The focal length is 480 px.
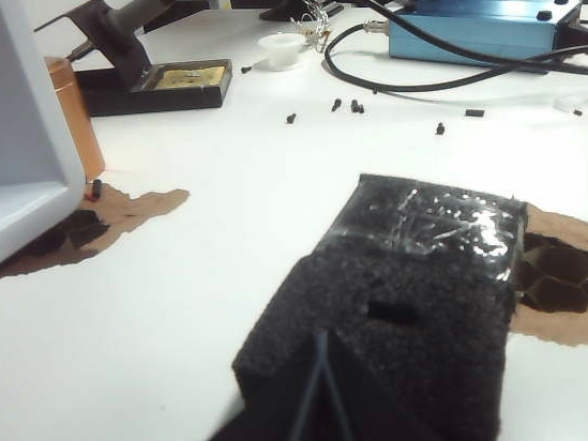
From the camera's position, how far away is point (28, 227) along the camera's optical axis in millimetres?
239

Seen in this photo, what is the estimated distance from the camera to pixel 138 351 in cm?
18.8

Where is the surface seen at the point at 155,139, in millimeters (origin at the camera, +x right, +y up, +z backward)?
(-96, 57, -347)

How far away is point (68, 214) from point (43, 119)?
4.9 centimetres

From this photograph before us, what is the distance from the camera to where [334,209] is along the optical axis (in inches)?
9.75

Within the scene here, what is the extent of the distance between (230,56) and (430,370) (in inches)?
17.52

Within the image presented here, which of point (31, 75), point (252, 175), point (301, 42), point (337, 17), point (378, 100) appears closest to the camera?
point (31, 75)

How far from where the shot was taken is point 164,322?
7.81 inches

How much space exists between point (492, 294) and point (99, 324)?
0.153 meters

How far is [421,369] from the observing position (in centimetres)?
11.0

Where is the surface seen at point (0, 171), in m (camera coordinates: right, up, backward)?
(-0.145, 0.024, -0.251)

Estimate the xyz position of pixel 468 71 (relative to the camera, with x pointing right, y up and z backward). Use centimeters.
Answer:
(14.3, 12.2, -39.2)

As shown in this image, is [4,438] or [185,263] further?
[185,263]

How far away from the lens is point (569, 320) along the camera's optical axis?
0.579 ft

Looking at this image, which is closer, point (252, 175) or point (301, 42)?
point (252, 175)

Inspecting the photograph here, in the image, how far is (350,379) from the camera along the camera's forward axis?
0.079m

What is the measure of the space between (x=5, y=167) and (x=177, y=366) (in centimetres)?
14.5

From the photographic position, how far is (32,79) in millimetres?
228

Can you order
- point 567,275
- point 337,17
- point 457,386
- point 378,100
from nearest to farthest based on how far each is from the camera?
point 457,386, point 567,275, point 378,100, point 337,17

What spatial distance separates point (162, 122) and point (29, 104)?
5.67 inches

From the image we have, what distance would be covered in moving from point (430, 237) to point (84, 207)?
0.206 metres

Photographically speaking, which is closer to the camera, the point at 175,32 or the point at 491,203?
the point at 491,203

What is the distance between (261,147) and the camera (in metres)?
0.318
